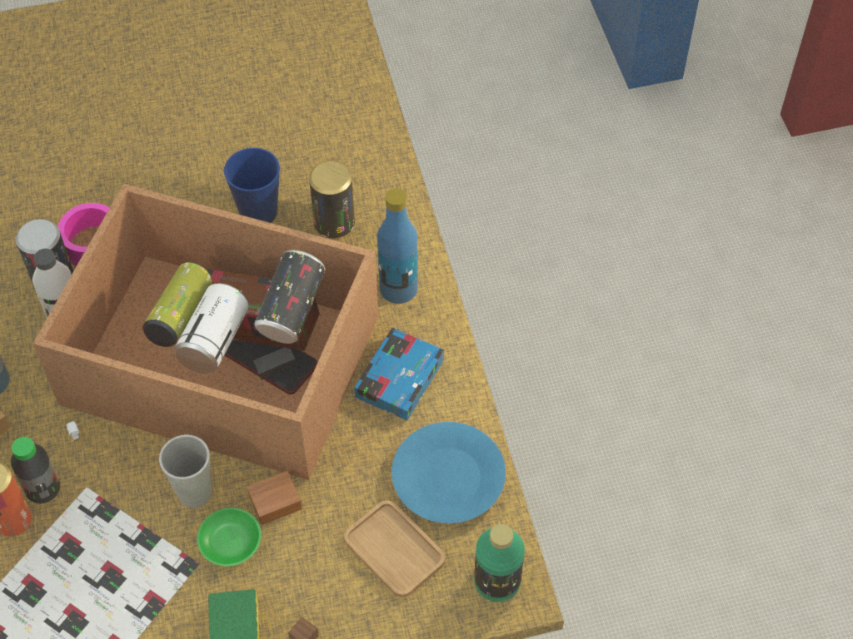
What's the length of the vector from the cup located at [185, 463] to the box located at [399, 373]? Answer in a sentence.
The direct distance between the cup located at [185, 463] and the box located at [399, 373] works out to 0.34 m.
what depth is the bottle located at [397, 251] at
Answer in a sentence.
Seen from the camera, the bottle located at [397, 251] lies at a depth of 2.20 m.
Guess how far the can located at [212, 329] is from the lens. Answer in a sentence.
The depth at the can located at [212, 329] is 2.09 m.
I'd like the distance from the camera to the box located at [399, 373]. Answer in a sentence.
The camera's distance to the box located at [399, 373] comes out to 2.21 m.
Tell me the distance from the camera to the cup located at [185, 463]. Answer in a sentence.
The range from the camera to the cup located at [185, 463] is 2.11 m.
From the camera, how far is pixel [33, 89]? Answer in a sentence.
Relative to the camera, pixel [33, 89] sits at a depth of 2.56 m.
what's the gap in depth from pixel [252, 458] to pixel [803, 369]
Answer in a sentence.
With pixel [252, 458] set to zero depth, pixel [803, 369] sits at 1.21 m.
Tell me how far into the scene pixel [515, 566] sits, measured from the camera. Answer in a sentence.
The range from the camera to pixel [515, 566] is 1.96 m.
